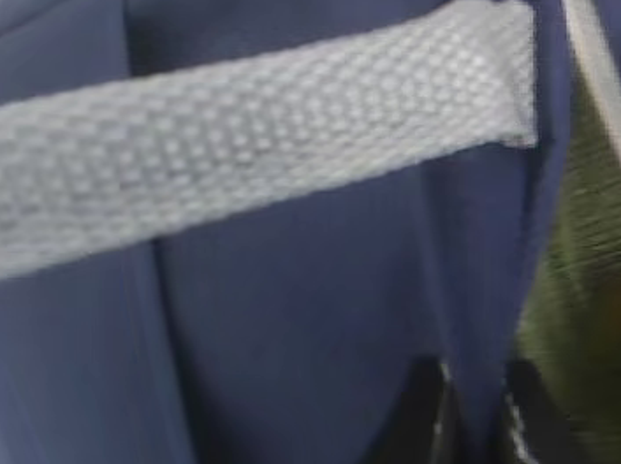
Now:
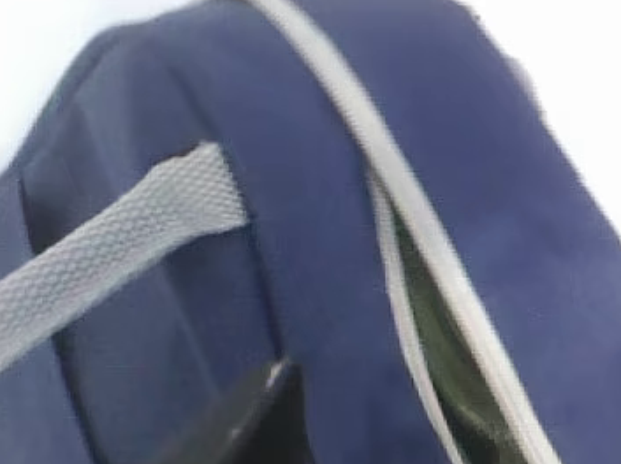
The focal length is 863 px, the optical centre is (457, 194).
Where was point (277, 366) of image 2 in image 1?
on the gripper
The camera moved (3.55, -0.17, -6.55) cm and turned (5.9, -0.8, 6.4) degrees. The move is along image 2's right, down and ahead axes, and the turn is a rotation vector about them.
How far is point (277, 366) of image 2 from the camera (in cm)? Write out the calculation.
In image 1: it moves with the camera, so can't triangulate
Estimated depth ≈ 11.3 cm
